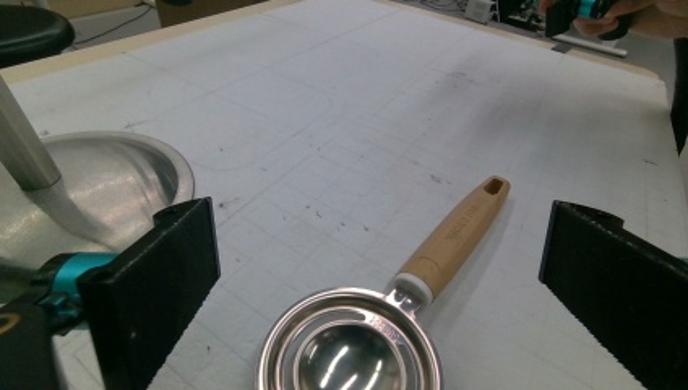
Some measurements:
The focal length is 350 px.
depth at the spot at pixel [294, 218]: 214mm.
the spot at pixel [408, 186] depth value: 247mm.
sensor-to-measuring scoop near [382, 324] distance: 159mm.
